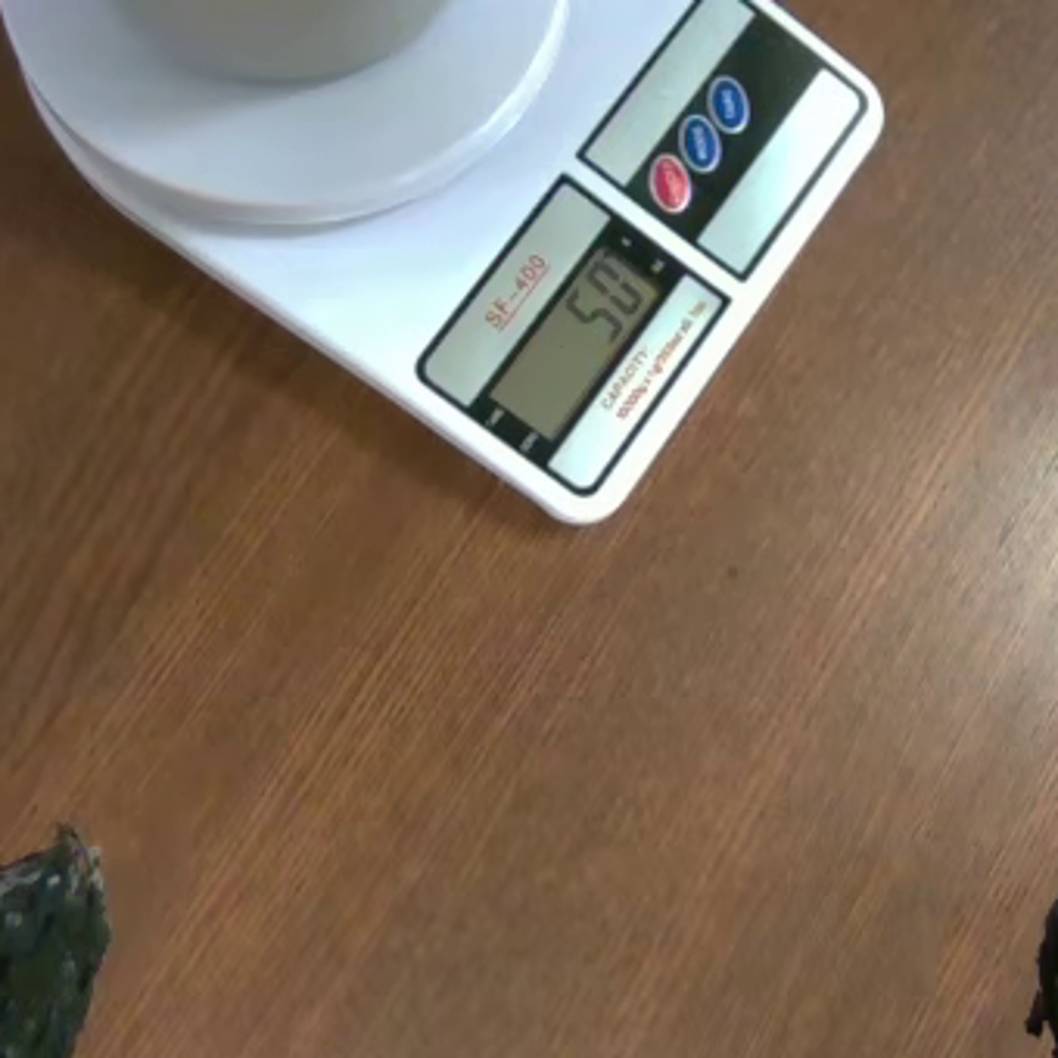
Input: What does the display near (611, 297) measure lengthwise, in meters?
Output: 0.050 meters
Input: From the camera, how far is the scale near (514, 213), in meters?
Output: 0.263 meters
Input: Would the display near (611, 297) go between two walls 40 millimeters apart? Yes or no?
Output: yes
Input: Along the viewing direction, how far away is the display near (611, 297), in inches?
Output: 10.4 inches
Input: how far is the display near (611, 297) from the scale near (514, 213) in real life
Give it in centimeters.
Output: 3.3 centimeters
